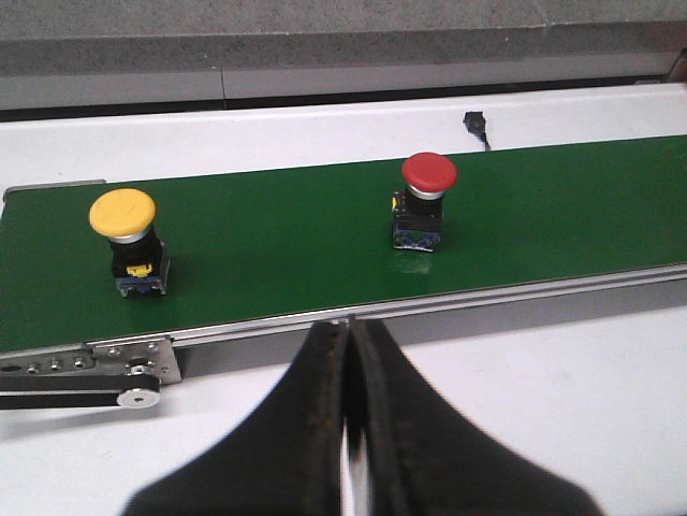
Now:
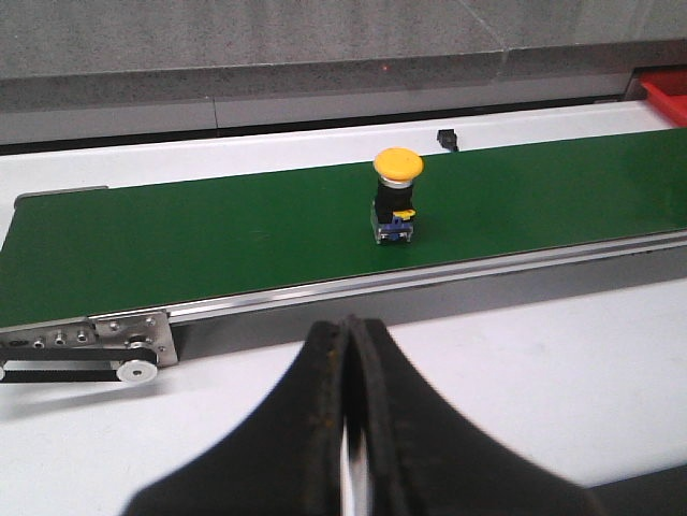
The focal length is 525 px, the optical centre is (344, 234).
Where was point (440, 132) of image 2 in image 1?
[467, 115]
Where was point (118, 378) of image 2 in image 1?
[118, 404]
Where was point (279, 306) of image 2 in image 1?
[290, 331]
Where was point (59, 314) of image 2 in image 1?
[54, 339]
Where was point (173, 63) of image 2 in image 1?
[177, 29]
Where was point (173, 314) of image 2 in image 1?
[177, 338]
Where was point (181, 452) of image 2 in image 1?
hidden
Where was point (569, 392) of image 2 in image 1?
[593, 431]
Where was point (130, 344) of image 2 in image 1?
[131, 368]
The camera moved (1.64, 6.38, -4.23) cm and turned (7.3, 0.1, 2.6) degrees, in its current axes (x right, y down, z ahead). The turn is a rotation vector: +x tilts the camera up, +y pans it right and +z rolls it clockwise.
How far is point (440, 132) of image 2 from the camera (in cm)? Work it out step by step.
In image 1: (467, 115)
Lens distortion: small
With the camera's turn undone = (467, 115) rotated by (-7.3, -0.1, -2.6) degrees = (460, 178)
Disparity in y = 178 - 132 = 46 px
Pixels from centre = 178 - 234 = -56 px
Depth = (focal length * move down - pixels from centre * move ahead) / disparity = (525 * 6.38 - (-56) * (-4.23)) / 46 = (3349.5 - 236.88) / 46 = 3112.62 / 46 = 67.7 cm
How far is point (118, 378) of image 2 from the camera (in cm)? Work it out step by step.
In image 1: (118, 404)
Lens distortion: small
With the camera's turn undone = (118, 404) rotated by (-7.3, -0.1, -2.6) degrees = (115, 493)
Disparity in y = 493 - 378 = 115 px
Pixels from centre = 493 - 234 = 259 px
Depth = (focal length * move down - pixels from centre * move ahead) / disparity = (525 * 6.38 - 259 * (-4.23)) / 115 = (3349.5 - (-1095.57)) / 115 = 4445.07 / 115 = 38.7 cm
